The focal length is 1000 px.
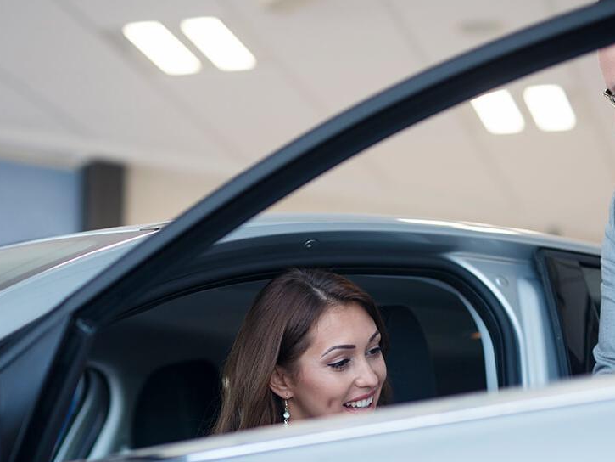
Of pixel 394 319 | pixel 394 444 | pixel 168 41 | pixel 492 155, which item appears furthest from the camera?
pixel 492 155

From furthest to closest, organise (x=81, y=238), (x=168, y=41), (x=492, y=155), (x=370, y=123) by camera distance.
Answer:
(x=492, y=155), (x=168, y=41), (x=81, y=238), (x=370, y=123)

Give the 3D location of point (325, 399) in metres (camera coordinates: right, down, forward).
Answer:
(0.04, 0.35, 2.12)

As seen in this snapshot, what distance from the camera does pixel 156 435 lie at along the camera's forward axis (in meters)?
2.51

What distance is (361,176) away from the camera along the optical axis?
9.14m

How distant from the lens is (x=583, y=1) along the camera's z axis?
4.91 meters

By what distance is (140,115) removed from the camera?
7565mm

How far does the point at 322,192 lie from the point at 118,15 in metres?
4.50

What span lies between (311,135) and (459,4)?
4408mm

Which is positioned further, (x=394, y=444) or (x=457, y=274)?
(x=457, y=274)

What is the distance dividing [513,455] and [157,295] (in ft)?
3.16

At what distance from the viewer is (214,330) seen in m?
2.29

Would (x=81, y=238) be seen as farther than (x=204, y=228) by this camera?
Yes

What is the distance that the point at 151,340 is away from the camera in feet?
7.73

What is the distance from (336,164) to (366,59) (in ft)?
17.1

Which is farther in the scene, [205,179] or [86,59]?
[205,179]

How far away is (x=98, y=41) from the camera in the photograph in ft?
19.5

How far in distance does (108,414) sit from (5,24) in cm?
372

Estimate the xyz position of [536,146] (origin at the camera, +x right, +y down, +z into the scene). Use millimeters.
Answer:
(1805, -665, 7831)

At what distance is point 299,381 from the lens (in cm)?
216

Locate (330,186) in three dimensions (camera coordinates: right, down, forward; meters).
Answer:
(0.22, -0.43, 9.61)

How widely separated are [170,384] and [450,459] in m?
1.83

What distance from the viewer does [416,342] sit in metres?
2.25
